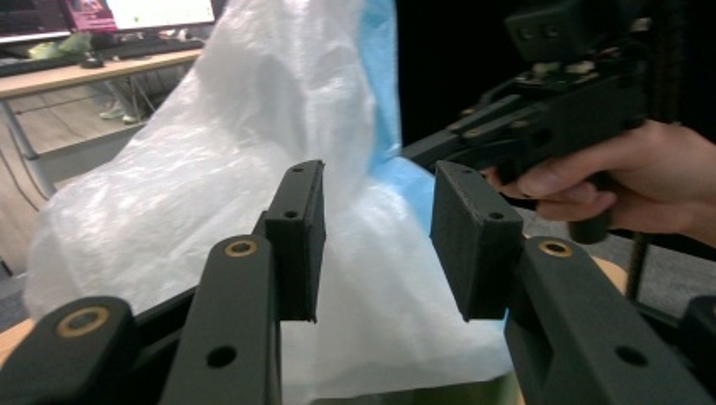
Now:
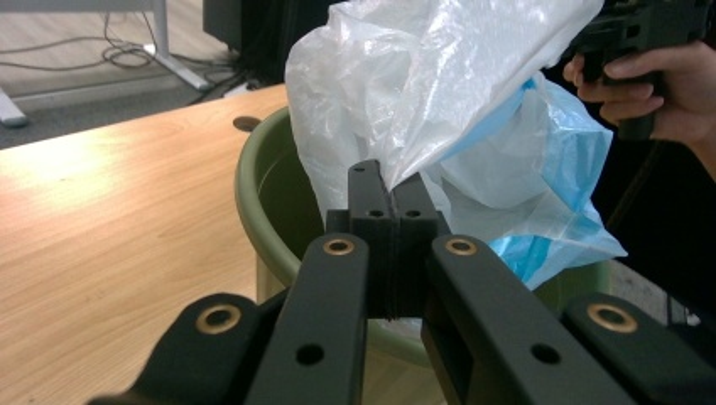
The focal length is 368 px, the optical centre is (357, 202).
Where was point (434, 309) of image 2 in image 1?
on the gripper
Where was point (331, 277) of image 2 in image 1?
on the gripper
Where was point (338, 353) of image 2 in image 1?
on the gripper
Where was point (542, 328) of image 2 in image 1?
on the gripper
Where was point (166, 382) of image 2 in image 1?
on the gripper
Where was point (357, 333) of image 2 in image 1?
on the gripper
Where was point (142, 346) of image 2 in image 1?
out of view
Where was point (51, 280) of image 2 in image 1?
out of view
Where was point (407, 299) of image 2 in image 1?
on the gripper
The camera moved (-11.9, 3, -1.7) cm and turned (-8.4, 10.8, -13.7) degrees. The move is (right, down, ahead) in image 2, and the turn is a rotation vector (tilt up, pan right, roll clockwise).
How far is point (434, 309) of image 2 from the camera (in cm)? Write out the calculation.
In image 1: it moves with the camera, so can't triangulate
Depth ≈ 8.2 cm
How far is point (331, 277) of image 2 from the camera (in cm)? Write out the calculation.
In image 1: it moves with the camera, so can't triangulate
Depth ≈ 6.8 cm
